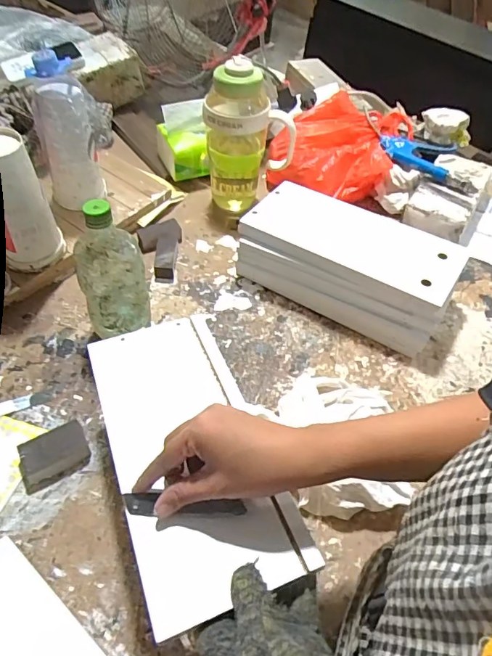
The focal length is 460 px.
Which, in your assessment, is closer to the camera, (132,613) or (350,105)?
(132,613)

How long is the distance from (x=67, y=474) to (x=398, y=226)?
531 millimetres

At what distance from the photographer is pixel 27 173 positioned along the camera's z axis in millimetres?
561

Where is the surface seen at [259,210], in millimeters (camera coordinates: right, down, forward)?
(20, -171, 677)

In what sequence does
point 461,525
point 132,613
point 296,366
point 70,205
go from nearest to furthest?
point 461,525
point 132,613
point 296,366
point 70,205

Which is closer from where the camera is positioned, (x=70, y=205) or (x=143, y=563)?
(x=143, y=563)

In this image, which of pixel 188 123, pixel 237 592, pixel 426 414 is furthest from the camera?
pixel 188 123

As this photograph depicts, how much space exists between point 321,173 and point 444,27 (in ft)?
4.969

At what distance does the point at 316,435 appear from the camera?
1.134 feet

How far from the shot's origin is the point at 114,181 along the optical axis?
783 mm

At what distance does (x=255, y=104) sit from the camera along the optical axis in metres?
0.707

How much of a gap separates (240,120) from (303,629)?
0.627 meters

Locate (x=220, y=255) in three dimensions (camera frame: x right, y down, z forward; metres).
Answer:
(-0.042, -0.118, 0.746)

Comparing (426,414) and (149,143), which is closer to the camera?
(426,414)

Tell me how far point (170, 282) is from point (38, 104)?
0.291 metres

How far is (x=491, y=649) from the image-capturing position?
19.1 centimetres

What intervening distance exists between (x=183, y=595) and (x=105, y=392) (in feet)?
0.670

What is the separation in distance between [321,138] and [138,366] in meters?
0.556

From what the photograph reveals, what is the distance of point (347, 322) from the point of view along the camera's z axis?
2.123 feet

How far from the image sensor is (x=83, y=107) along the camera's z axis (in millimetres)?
653

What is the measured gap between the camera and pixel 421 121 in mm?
884

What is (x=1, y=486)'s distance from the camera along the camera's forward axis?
49.7 cm

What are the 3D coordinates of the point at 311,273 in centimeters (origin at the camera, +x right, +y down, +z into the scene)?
(9.0, -7.5, 63.3)
